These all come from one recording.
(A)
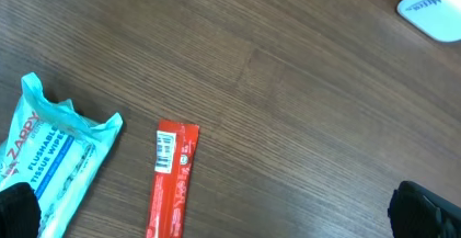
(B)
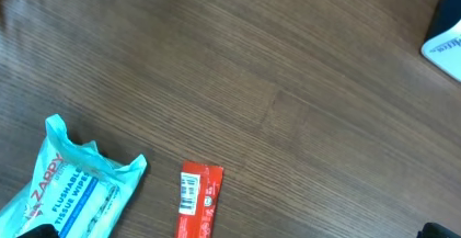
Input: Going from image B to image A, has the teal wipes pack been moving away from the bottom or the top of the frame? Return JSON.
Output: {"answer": "the bottom"}
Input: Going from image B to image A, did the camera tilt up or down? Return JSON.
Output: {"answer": "down"}
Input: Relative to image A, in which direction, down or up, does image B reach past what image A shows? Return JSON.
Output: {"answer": "up"}
